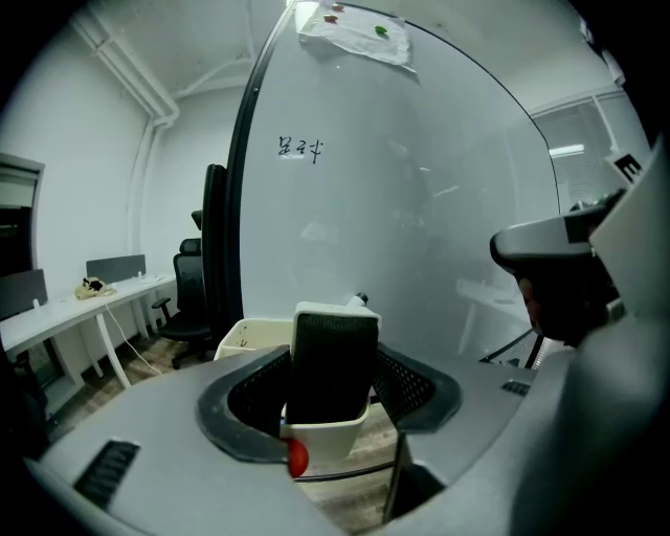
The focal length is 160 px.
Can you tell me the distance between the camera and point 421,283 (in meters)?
0.19

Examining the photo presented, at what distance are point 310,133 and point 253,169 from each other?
74mm

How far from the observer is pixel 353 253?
17.2cm

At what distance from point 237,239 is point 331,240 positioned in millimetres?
100

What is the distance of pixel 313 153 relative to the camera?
14.8 centimetres

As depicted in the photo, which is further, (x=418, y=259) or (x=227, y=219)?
(x=418, y=259)

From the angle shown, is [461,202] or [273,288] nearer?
[273,288]

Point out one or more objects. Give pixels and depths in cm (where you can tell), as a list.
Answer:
- box (327,445)
- eraser (333,360): 7.9 cm

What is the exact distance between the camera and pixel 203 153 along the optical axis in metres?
1.34

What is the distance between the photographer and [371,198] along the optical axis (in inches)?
6.52

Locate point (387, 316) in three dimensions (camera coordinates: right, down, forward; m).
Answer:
(0.068, 0.062, 0.190)

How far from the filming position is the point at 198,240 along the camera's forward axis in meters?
1.30

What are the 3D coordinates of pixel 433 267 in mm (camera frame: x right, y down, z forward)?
(133, -1, 191)

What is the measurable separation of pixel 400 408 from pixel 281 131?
0.25m

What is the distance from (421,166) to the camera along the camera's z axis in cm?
16.9

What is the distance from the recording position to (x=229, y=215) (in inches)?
5.60

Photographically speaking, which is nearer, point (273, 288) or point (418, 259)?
point (273, 288)
